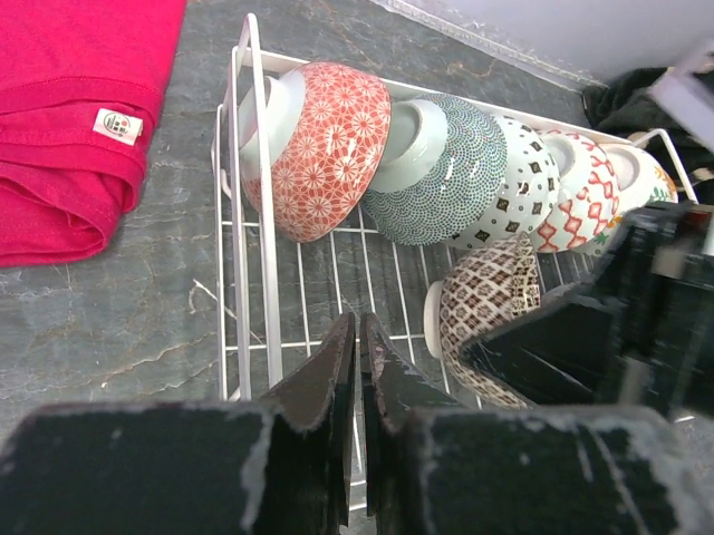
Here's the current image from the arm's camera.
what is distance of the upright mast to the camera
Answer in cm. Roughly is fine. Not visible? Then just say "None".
None
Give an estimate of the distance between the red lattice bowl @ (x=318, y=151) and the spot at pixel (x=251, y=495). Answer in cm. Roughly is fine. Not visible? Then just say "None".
21 cm.
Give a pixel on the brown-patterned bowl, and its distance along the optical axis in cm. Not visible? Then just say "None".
(x=491, y=307), 26 cm
